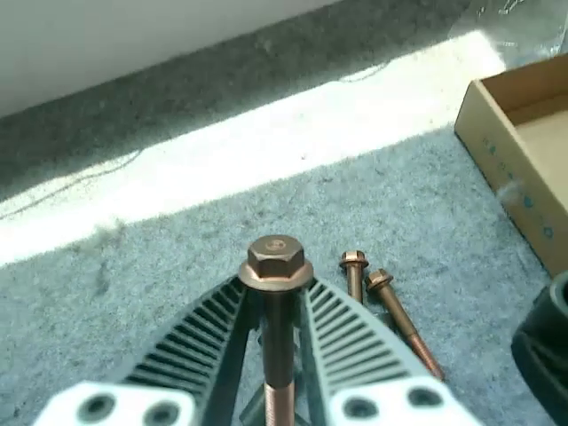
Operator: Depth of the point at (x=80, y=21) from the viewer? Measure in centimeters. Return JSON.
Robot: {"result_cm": 36.5}
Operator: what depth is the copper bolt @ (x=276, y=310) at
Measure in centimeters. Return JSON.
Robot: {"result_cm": 10.9}
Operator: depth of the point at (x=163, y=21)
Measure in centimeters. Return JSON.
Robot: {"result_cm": 39.0}
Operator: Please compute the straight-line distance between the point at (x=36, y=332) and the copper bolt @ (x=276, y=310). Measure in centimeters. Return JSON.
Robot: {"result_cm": 26.4}
